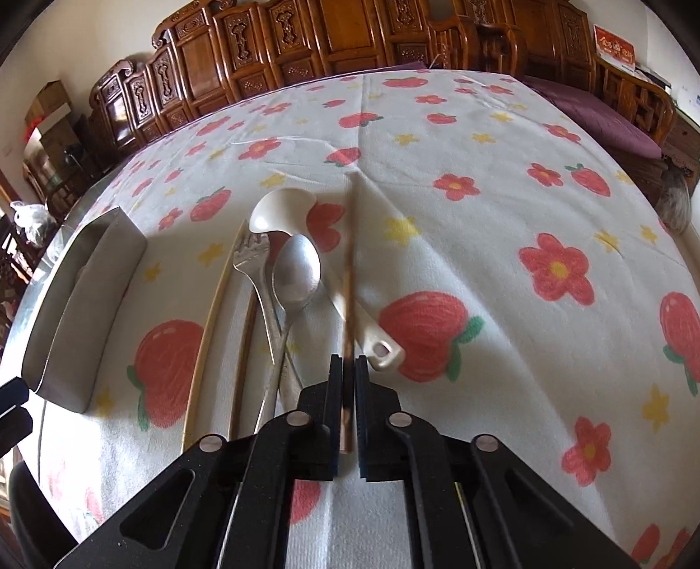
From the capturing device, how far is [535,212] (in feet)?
0.547

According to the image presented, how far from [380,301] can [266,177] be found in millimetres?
185

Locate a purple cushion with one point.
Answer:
[594, 109]

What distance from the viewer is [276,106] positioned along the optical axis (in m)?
0.416

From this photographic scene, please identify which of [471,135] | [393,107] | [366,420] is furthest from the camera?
[393,107]

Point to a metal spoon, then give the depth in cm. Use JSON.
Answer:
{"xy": [296, 276], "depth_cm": 15.4}

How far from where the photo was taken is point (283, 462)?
0.059 metres

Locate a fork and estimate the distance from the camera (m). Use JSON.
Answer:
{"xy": [255, 258], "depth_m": 0.166}

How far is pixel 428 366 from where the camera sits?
125 mm

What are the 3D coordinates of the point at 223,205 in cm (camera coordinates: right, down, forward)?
(-12.2, -7.7, 24.3)

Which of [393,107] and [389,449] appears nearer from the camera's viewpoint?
[389,449]

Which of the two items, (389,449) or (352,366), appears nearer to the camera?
(389,449)

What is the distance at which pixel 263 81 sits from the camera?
3.140 feet

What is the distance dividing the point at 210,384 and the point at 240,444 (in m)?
0.084

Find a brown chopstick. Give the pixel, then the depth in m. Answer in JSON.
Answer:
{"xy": [348, 281], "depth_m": 0.160}

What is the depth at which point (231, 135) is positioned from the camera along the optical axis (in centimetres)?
37.1

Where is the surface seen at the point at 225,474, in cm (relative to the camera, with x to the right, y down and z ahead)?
(-3.5, 5.2, 5.8)

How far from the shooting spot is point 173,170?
1.178 feet

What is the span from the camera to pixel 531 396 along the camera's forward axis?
104 millimetres

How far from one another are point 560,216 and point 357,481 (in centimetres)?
21.7

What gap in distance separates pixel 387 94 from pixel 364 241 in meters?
0.319
